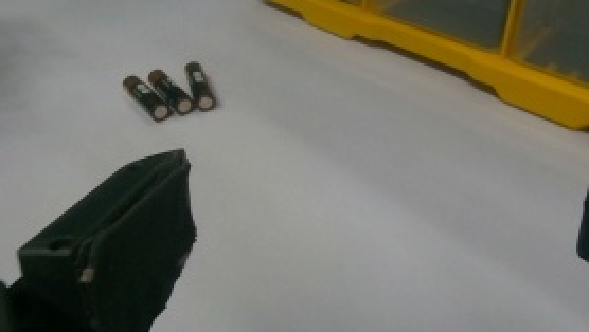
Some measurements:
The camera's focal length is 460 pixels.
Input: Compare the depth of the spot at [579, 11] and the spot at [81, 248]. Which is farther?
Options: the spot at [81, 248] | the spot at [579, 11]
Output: the spot at [579, 11]
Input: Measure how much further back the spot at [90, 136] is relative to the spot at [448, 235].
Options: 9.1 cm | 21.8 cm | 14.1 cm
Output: 9.1 cm
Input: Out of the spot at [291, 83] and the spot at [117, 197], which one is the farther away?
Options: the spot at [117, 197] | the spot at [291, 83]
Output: the spot at [291, 83]
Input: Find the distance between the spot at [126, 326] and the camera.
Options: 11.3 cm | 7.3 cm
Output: 7.3 cm
